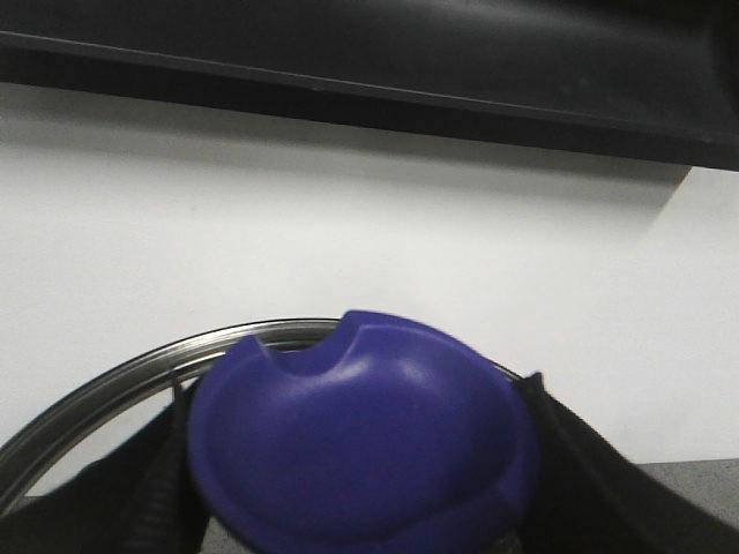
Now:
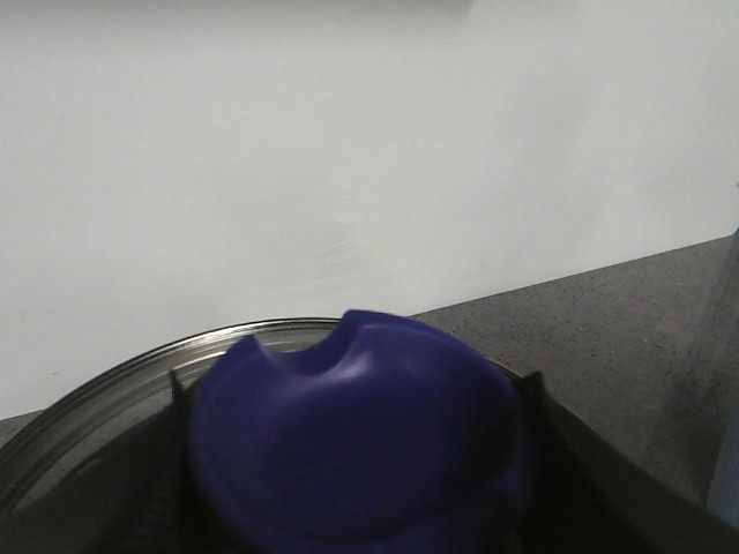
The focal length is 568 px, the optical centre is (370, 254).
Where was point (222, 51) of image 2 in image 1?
[454, 241]
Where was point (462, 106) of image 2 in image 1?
[630, 301]
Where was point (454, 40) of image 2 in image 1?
[632, 250]
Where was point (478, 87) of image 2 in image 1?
[647, 288]
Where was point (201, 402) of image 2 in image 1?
on the gripper
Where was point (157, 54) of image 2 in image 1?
[410, 240]
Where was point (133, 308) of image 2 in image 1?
hidden
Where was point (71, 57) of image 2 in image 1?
[354, 236]
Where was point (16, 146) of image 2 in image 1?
[301, 290]
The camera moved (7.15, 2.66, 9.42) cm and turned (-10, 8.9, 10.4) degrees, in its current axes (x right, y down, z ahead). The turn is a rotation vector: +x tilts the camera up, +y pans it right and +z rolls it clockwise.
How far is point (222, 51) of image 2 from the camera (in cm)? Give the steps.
In image 1: (454, 241)
Lens distortion: small
Corrected for the turn = (454, 241) rotated by (10, -8.9, -10.4) degrees = (353, 134)
Parallax in x = 353 - 222 = 131 px
Pixels from centre = 353 - 370 = -17 px
Depth = (focal length × move right - pixels from centre × move ahead) / parallax = (568 × 7.15 - (-17) × 9.42) / 131 = (4061.2 - (-160.14)) / 131 = 4221.34 / 131 = 32.2 cm
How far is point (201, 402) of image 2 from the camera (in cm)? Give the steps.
In image 1: it moves with the camera, so can't triangulate
Depth ≈ 9.3 cm
